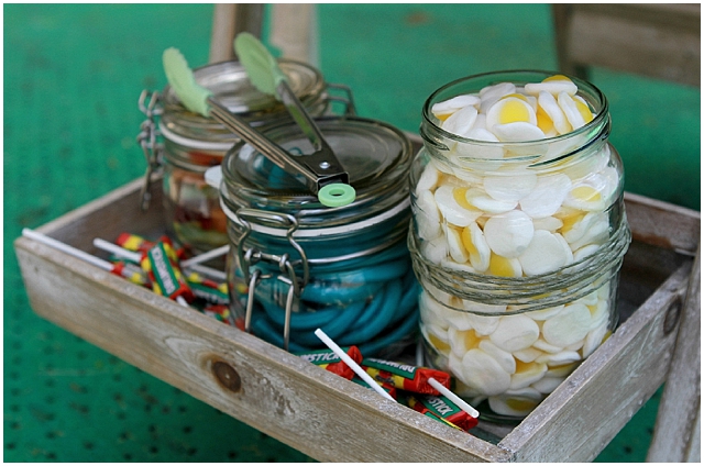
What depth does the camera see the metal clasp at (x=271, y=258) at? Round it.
0.67 m
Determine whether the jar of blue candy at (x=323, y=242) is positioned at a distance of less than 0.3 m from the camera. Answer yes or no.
No
